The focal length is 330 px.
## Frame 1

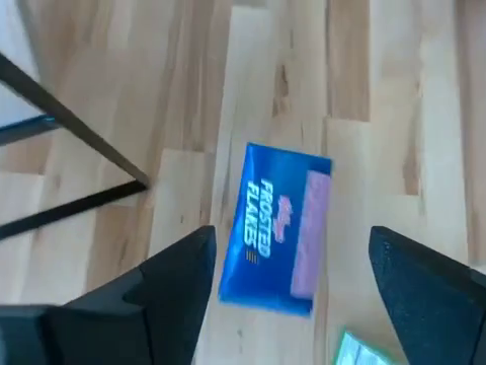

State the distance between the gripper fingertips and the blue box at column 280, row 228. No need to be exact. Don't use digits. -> thirty-six millimetres
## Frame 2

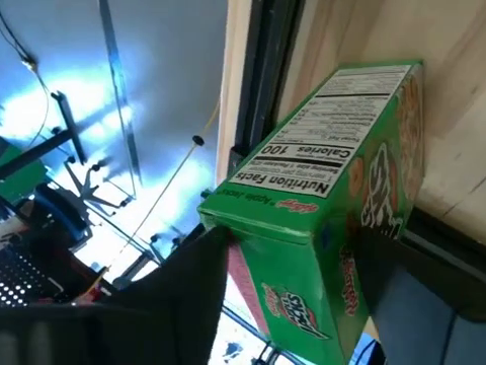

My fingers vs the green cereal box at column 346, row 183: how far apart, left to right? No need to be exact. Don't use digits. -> right by thirteen millimetres
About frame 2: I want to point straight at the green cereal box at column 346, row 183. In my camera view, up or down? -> up
